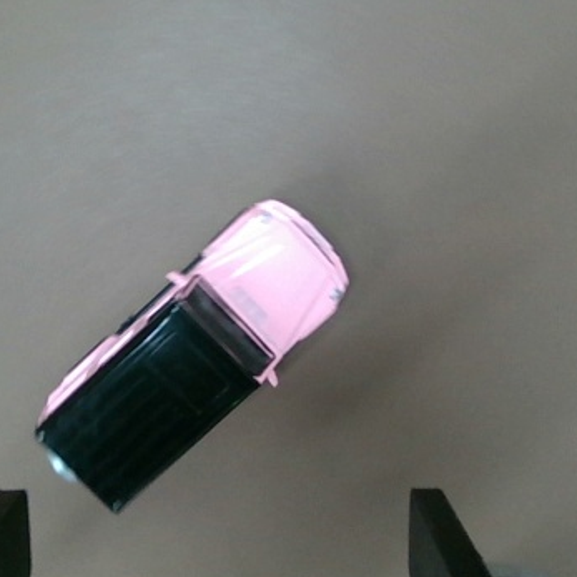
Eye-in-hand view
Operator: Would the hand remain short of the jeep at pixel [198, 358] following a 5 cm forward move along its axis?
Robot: Yep.
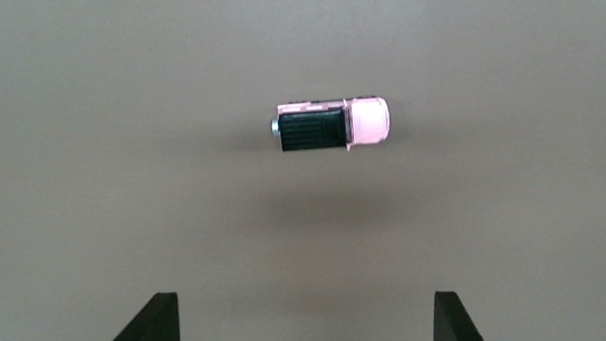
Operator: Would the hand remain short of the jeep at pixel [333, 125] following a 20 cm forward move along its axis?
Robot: Yep.
